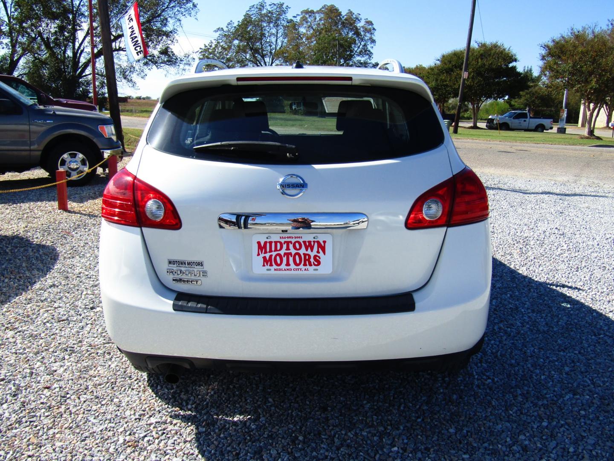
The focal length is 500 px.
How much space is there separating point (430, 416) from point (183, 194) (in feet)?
5.47

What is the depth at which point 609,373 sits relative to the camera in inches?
118

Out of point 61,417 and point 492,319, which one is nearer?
point 61,417

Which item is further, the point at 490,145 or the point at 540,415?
the point at 490,145

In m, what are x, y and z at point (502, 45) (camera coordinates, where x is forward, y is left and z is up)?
(47.41, -18.46, 17.49)

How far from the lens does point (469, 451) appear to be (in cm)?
230

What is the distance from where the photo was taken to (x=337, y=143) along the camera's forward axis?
224cm

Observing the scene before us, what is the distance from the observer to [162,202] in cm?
218

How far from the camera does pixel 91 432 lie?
95.7 inches

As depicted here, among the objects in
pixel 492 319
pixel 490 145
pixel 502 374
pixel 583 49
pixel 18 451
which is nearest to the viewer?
pixel 18 451

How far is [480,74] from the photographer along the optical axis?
153 feet

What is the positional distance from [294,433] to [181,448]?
0.53 m

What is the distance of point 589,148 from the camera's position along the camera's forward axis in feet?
74.0

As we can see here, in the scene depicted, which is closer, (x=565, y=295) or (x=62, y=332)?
(x=62, y=332)

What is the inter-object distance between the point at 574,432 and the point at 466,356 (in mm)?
698

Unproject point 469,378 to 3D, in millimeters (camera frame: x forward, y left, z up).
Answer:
(2936, -953, -866)

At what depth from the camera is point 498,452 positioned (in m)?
2.30

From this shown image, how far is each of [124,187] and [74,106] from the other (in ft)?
48.7

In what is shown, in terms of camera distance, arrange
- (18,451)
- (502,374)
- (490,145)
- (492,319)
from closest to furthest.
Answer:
1. (18,451)
2. (502,374)
3. (492,319)
4. (490,145)

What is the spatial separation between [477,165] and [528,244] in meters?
8.68

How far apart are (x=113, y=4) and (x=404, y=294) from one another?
38.4 m

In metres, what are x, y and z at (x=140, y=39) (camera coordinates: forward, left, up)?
(13.51, 4.48, 5.13)

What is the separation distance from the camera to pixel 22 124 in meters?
8.58
